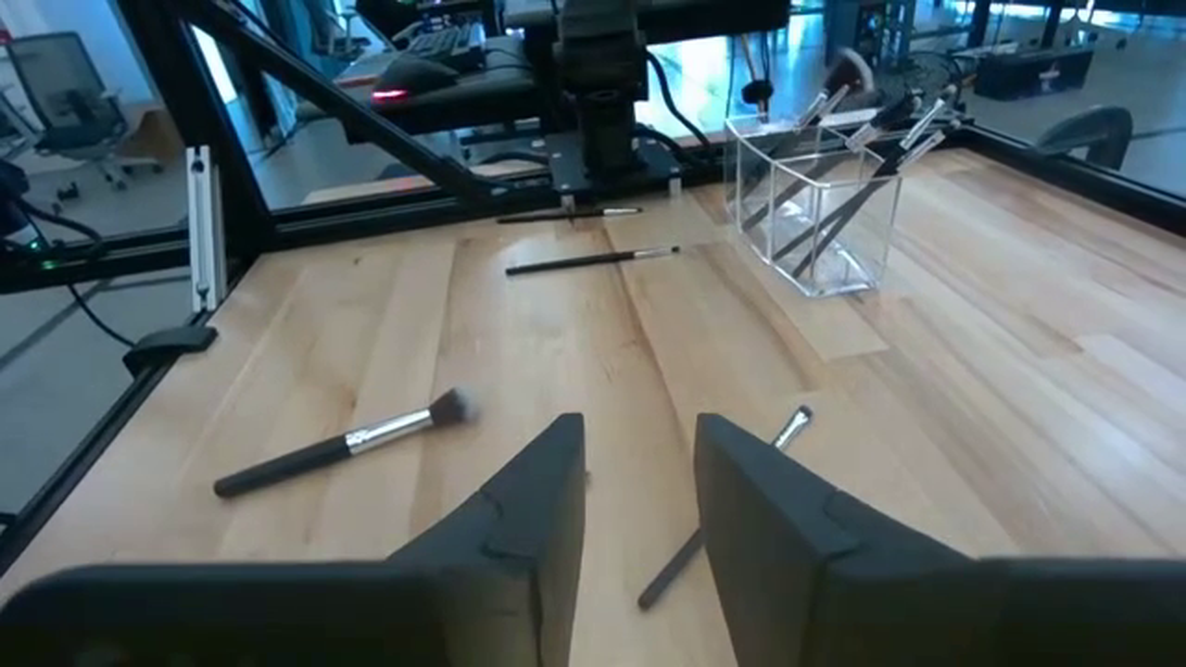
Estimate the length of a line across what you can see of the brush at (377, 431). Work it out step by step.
True size ~ 13.7 cm
Edges: (213, 487), (469, 401)
Size in the image = sqrt((469 - 213)**2 + (487 - 401)**2) = 270 px
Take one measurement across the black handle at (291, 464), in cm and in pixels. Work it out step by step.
True size ~ 6.7 cm
Edges: (215, 492), (345, 446)
Size in the image = sqrt((345 - 215)**2 + (492 - 446)**2) = 138 px
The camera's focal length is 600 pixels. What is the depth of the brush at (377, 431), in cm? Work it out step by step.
Depth = focal length * true size / size in the image = 600 * 13.7 / 270 = 30.4 cm
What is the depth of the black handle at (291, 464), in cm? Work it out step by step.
Depth = focal length * true size / size in the image = 600 * 6.7 / 138 = 29.1 cm
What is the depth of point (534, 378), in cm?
36.6
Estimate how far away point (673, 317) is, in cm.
40.4
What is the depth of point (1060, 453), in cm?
27.2
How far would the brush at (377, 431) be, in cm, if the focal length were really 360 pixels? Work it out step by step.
Depth = focal length * true size / size in the image = 360 * 13.7 / 270 = 18.3 cm
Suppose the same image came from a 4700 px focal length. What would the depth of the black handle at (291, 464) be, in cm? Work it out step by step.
Depth = focal length * true size / size in the image = 4700 * 6.7 / 138 = 228.2 cm
